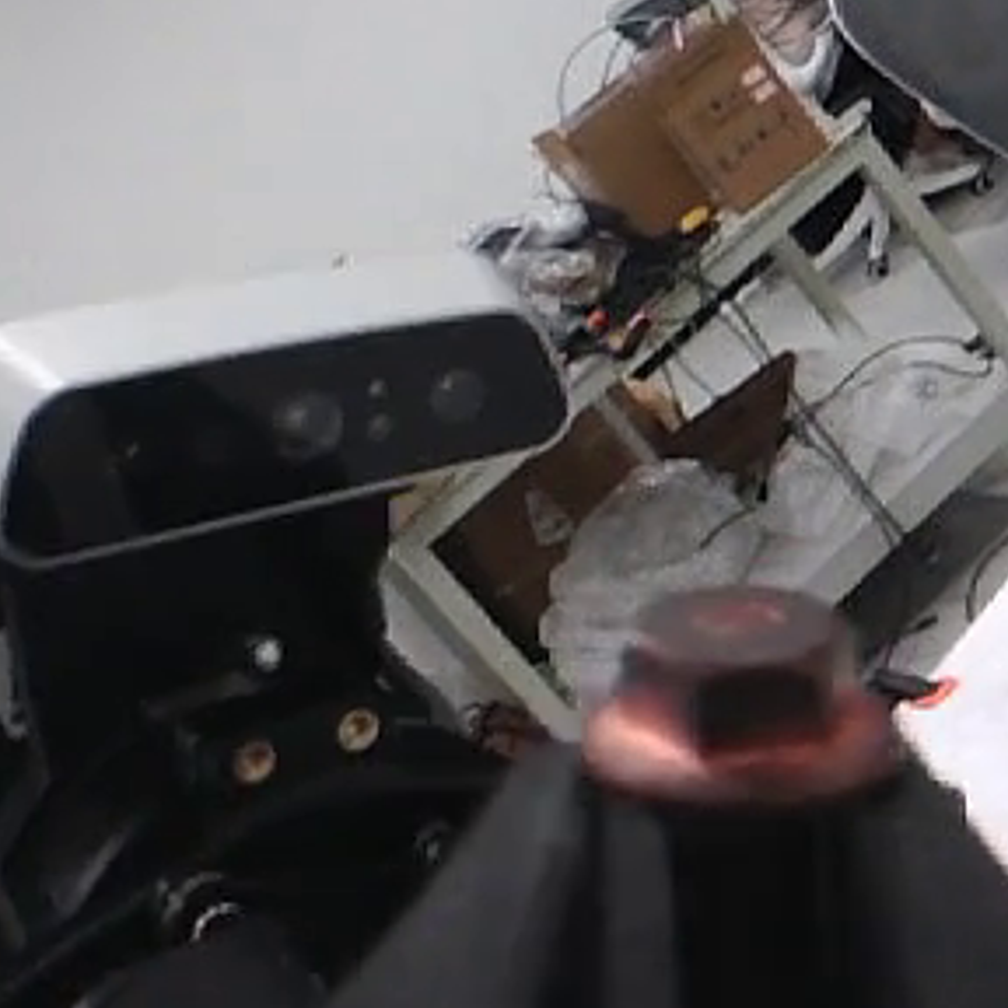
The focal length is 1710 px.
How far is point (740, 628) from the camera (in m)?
0.105
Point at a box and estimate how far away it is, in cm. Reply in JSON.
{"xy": [736, 120], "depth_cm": 247.8}
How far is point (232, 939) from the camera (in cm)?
22.9
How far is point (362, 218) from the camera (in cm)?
390.8
